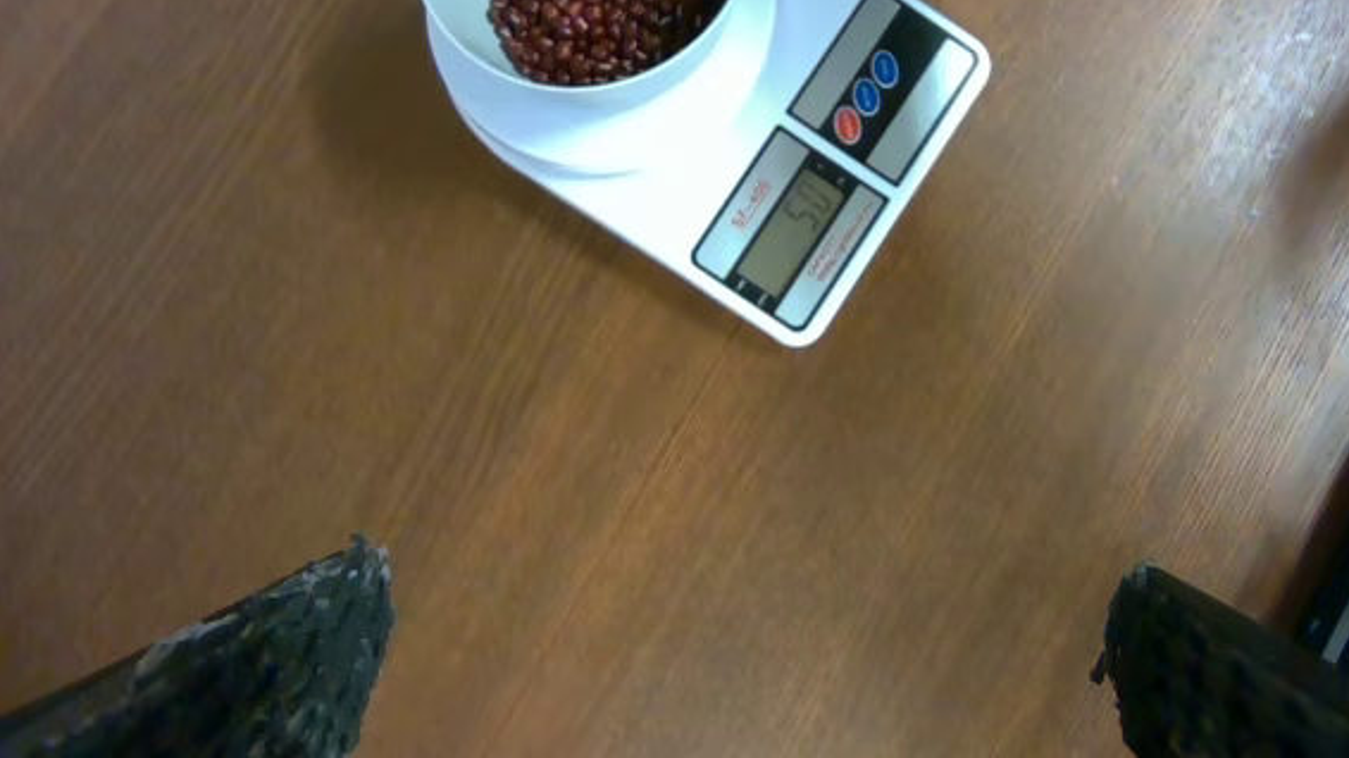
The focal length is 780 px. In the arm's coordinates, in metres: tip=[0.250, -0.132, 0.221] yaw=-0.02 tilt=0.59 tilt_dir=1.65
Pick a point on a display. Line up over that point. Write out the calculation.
Display: at (799, 220)
Spot straight below the gripper: (795, 480)
Gap right in the picture: about 0.002 m
Gap up in the picture: about 0.107 m
Picture right, in the arm's axes = (cos(yaw), sin(yaw)) = (cos(-0.02), sin(-0.02)) = (1.000, -0.020)
Picture up, in the arm's axes = (-sin(yaw), cos(yaw)) = (0.020, 1.000)
Move = gap right * picture right + gap up * picture up = 0.002 * (1.000, -0.020) + 0.107 * (0.020, 1.000) = (0.004, 0.107) m
New position = tip + move = (0.250, -0.132) + (0.004, 0.107) = (0.254, -0.025) m
Distance to move = sqrt(0.004^2 + 0.107^2) = 0.107 m
Already lined up (within 0.02 m)? 0.107 >= 0.02, so no
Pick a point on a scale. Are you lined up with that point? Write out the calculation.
Scale: at (794, 137)
Spot straight below the gripper: (795, 480)
Gap right in the picture: about 0.000 m
Gap up in the picture: about 0.142 m
Picture right, in the arm's axes = (cos(yaw), sin(yaw)) = (cos(-0.02), sin(-0.02)) = (1.000, -0.020)
Picture up, in the arm's axes = (-sin(yaw), cos(yaw)) = (0.020, 1.000)
Move = gap right * picture right + gap up * picture up = 0.000 * (1.000, -0.020) + 0.142 * (0.020, 1.000) = (0.003, 0.142) m
New position = tip + move = (0.250, -0.132) + (0.003, 0.142) = (0.253, 0.010) m
Distance to move = sqrt(0.003^2 + 0.142^2) = 0.142 m
Lined up (within 0.02 m)? 0.142 >= 0.02, so no
